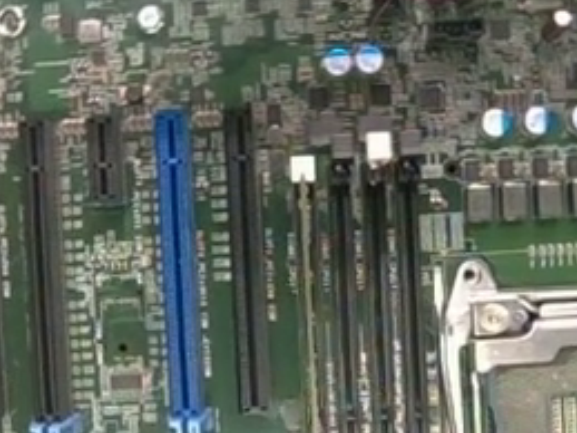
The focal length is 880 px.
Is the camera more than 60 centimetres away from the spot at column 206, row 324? no
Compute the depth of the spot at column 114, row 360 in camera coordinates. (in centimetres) It's 26.9 centimetres away.
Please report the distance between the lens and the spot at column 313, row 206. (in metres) The depth is 0.265 metres.
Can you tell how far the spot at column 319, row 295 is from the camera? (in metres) Looks like 0.267 metres.
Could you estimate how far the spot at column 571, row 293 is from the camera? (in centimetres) Its depth is about 26.2 centimetres.
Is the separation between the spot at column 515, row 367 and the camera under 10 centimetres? no
